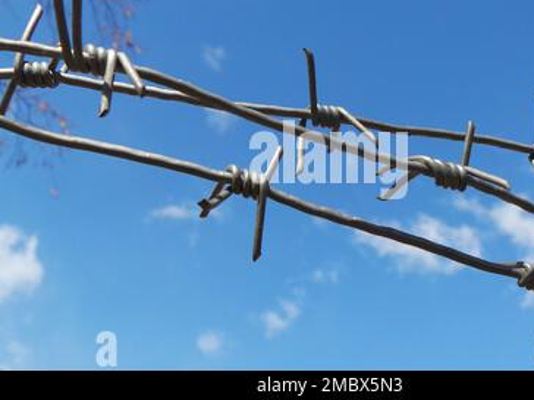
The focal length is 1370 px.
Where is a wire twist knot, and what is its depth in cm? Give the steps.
Pixel: (445, 173)
Edges: (411, 157), (467, 183)
Apparent span = √((467 - 411)² + (183 - 157)²) = 62 px
Physical span ≈ 2.1 cm
Depth = focal length × physical span / apparent span = 1370 × 2.1 / 62 = 46.4 cm
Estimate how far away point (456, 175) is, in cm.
45.9
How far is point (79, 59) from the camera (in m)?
0.430
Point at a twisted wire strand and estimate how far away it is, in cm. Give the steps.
Pixel: (37, 75)
Edges: (19, 75), (59, 78)
Apparent span = √((59 - 19)² + (78 - 75)²) = 40 px
Physical span ≈ 1.3 cm
Depth = focal length × physical span / apparent span = 1370 × 1.3 / 40 = 44.5 cm
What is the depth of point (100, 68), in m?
0.435
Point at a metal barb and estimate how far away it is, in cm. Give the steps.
Pixel: (263, 204)
Edges: (253, 261), (278, 147)
Apparent span = √((278 - 253)² + (261 - 147)²) = 117 px
Physical span ≈ 3.7 cm
Depth = focal length × physical span / apparent span = 1370 × 3.7 / 117 = 43.3 cm
